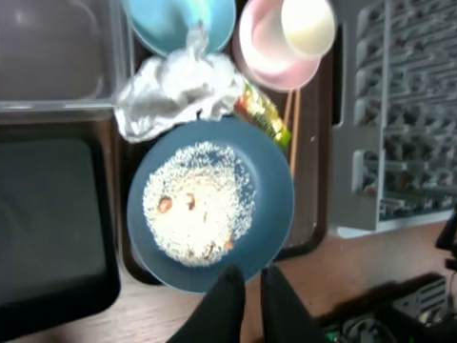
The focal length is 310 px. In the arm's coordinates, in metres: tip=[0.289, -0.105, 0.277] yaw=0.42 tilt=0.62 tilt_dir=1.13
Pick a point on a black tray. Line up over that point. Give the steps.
Black tray: at (29, 219)
Going straight down, the gripper lands at: (130, 187)
Offset right in the picture: about -0.092 m
Offset up in the picture: about -0.030 m
Picture right, in the arm's axes = (cos(yaw), sin(yaw)) = (cos(0.42), sin(0.42)) = (0.913, 0.408)
Picture up, in the arm's axes = (-sin(yaw), cos(yaw)) = (-0.408, 0.913)
Move = offset right * picture right + offset up * picture up = -0.092 * (0.913, 0.408) + (-0.030) * (-0.408, 0.913) = (-0.072, -0.065) m
Goal = tip + move = (0.289, -0.105) + (-0.072, -0.065) = (0.217, -0.170) m
Distance to move = sqrt((-0.072)^2 + (-0.065)^2) = 0.097 m
Already lined up (within 0.02 m)? 0.097 >= 0.02, so no
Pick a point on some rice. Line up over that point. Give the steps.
Rice: at (197, 206)
Going straight down, the gripper lands at: (130, 187)
Offset right in the picture: about 0.081 m
Offset up in the picture: about -0.030 m
Picture right, in the arm's axes = (cos(yaw), sin(yaw)) = (cos(0.42), sin(0.42)) = (0.913, 0.408)
Picture up, in the arm's axes = (-sin(yaw), cos(yaw)) = (-0.408, 0.913)
Move = offset right * picture right + offset up * picture up = 0.081 * (0.913, 0.408) + (-0.030) * (-0.408, 0.913) = (0.086, 0.006) m
Goal = tip + move = (0.289, -0.105) + (0.086, 0.006) = (0.375, -0.099) m
Distance to move = sqrt(0.086^2 + 0.006^2) = 0.086 m
Already lined up (within 0.02 m)? 0.086 >= 0.02, so no
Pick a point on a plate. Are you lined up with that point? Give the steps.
Plate: at (279, 206)
Going straight down, the gripper lands at: (130, 187)
Offset right in the picture: about 0.184 m
Offset up in the picture: about -0.033 m
Picture right, in the arm's axes = (cos(yaw), sin(yaw)) = (cos(0.42), sin(0.42)) = (0.913, 0.408)
Picture up, in the arm's axes = (-sin(yaw), cos(yaw)) = (-0.408, 0.913)
Move = offset right * picture right + offset up * picture up = 0.184 * (0.913, 0.408) + (-0.033) * (-0.408, 0.913) = (0.181, 0.045) m
Goal = tip + move = (0.289, -0.105) + (0.181, 0.045) = (0.470, -0.060) m
Distance to move = sqrt(0.181^2 + 0.045^2) = 0.187 m
Lined up (within 0.02 m)? 0.187 >= 0.02, so no
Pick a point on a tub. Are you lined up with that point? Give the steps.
Tub: at (39, 48)
Going straight down, the gripper lands at: (130, 187)
Offset right in the picture: about -0.079 m
Offset up in the picture: about 0.136 m
Picture right, in the arm's axes = (cos(yaw), sin(yaw)) = (cos(0.42), sin(0.42)) = (0.913, 0.408)
Picture up, in the arm's axes = (-sin(yaw), cos(yaw)) = (-0.408, 0.913)
Move = offset right * picture right + offset up * picture up = -0.079 * (0.913, 0.408) + 0.136 * (-0.408, 0.913) = (-0.128, 0.092) m
Goal = tip + move = (0.289, -0.105) + (-0.128, 0.092) = (0.161, -0.013) m
Distance to move = sqrt((-0.128)^2 + 0.092^2) = 0.158 m
Lined up (within 0.02 m)? 0.158 >= 0.02, so no
